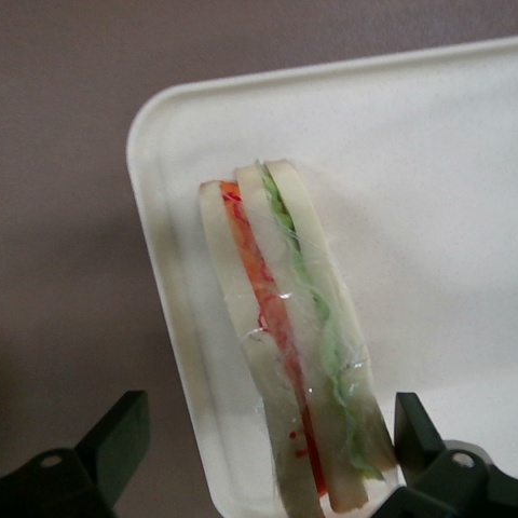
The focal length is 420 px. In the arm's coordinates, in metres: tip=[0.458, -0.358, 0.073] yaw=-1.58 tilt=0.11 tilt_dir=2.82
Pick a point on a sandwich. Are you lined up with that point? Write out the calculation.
Sandwich: pixel (287, 345)
Where the gripper would land: (275, 398)
Gap right in the picture ≈ 0.006 m
Gap up in the picture ≈ 0.026 m
Picture right, in the arm's axes = (cos(yaw), sin(yaw)) = (cos(-1.58), sin(-1.58)) = (-0.009, -1.000)
Picture up, in the arm's axes = (-sin(yaw), cos(yaw)) = (1.000, -0.009)
Move = gap right × picture right + gap up × picture up = 0.006 × (-0.009, -1.000) + 0.026 × (1.000, -0.009) = (0.026, -0.006) m
New position = tip + move = (0.458, -0.358) + (0.026, -0.006) = (0.484, -0.364) m
Length of the move = √(0.026² + (-0.006)²) = 0.027 m
Lined up (within 0.02 m)? 0.027 ≥ 0.02, so no
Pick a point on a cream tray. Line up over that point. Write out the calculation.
Cream tray: pixel (498, 216)
Where the gripper would land: (275, 398)
Gap right in the picture ≈ 0.109 m
Gap up in the picture ≈ 0.060 m
Picture right, in the arm's axes = (cos(yaw), sin(yaw)) = (cos(-1.58), sin(-1.58)) = (-0.009, -1.000)
Picture up, in the arm's axes = (-sin(yaw), cos(yaw)) = (1.000, -0.009)
Move = gap right × picture right + gap up × picture up = 0.109 × (-0.009, -1.000) + 0.060 × (1.000, -0.009) = (0.059, -0.110) m
New position = tip + move = (0.458, -0.358) + (0.059, -0.110) = (0.517, -0.468) m
Length of the move = √(0.059² + (-0.110)²) = 0.125 m
Already lined up (within 0.02 m)? 0.125 ≥ 0.02, so no
